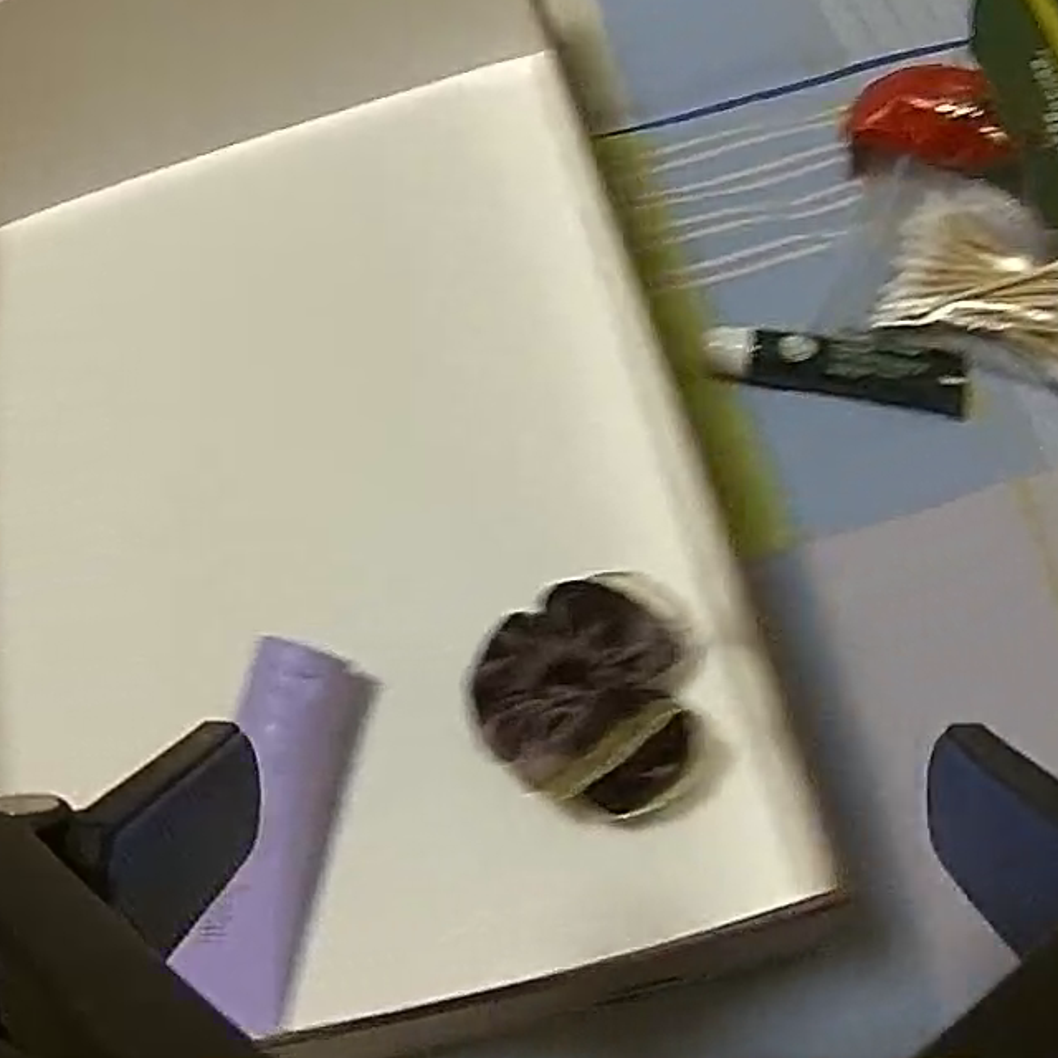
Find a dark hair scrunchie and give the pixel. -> 600,710
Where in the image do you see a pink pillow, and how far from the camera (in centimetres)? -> I can't spot any pink pillow.
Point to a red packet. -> 929,121
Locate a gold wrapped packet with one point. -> I don't see a gold wrapped packet.
